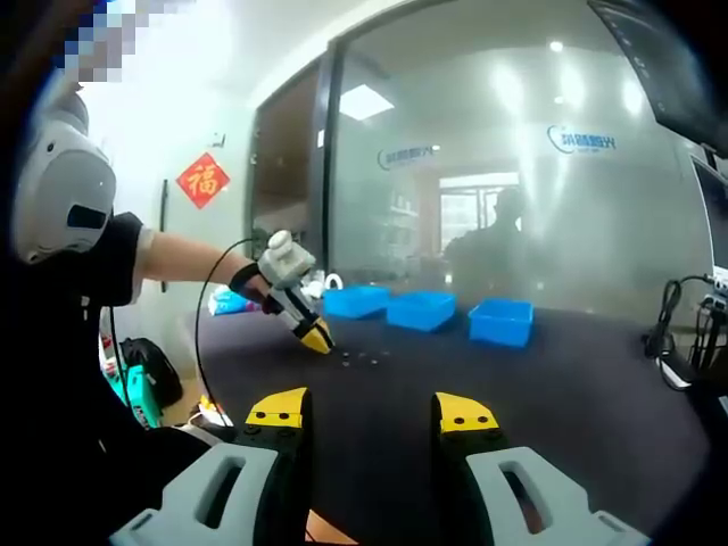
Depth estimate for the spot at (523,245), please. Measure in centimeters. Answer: It's about 61.3 centimeters away.
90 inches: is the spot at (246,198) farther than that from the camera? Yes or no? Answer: no
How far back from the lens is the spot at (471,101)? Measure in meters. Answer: 0.617 meters, roughly.
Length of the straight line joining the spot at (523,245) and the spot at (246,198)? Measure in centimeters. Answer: Approximately 184.2 centimeters.
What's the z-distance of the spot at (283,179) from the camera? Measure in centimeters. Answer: About 140.0 centimeters.
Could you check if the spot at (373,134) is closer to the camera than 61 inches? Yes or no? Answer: yes
